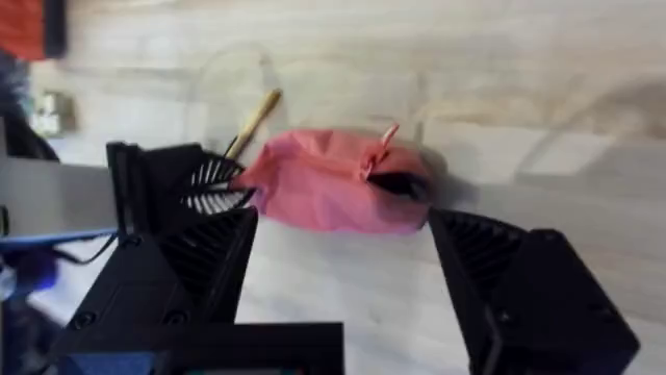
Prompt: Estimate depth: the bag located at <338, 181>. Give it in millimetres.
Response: Approximately 332 millimetres

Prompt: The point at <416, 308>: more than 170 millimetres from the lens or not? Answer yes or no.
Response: Yes

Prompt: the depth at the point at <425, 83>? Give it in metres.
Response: Approximately 0.365 metres

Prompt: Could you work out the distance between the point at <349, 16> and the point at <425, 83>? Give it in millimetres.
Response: Approximately 113 millimetres

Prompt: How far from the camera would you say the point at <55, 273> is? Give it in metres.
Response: Approximately 0.773 metres

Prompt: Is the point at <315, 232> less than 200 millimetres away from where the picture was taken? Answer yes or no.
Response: No

